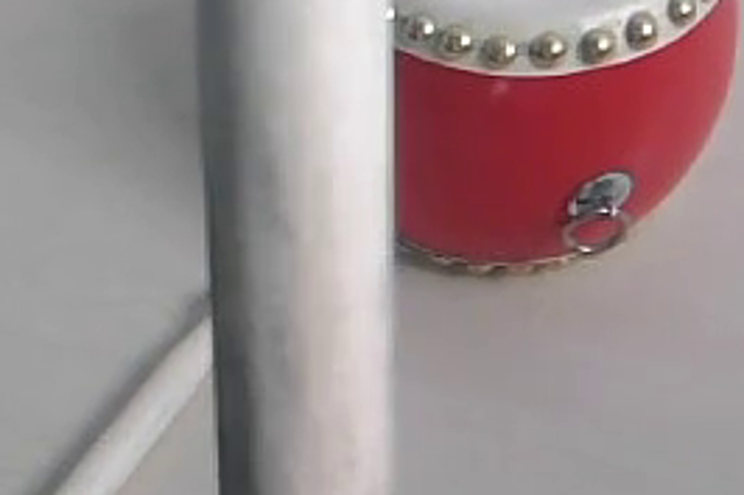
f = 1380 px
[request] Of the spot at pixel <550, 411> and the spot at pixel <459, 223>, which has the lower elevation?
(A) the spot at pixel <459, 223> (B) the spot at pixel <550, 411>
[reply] B
